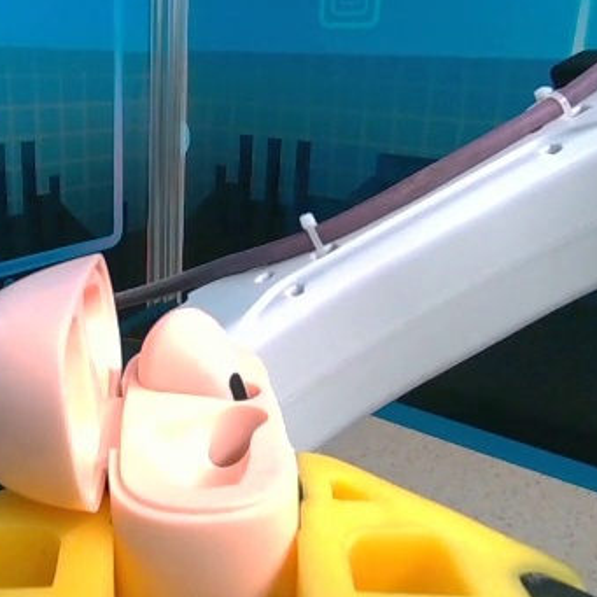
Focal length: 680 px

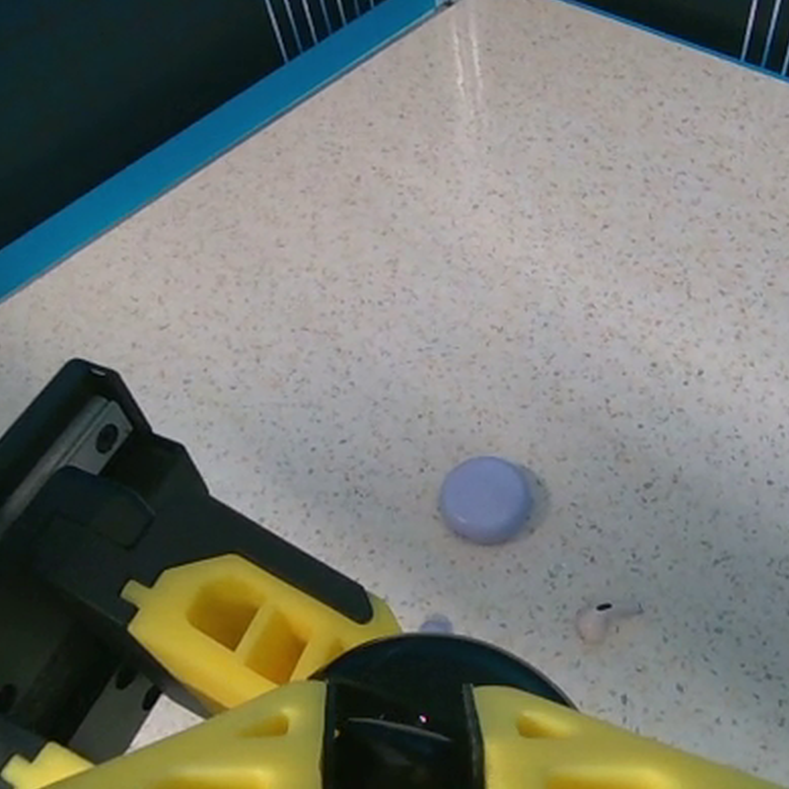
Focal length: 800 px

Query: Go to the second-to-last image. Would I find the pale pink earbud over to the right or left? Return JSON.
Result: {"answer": "left"}
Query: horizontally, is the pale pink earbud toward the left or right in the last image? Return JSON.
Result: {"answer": "right"}
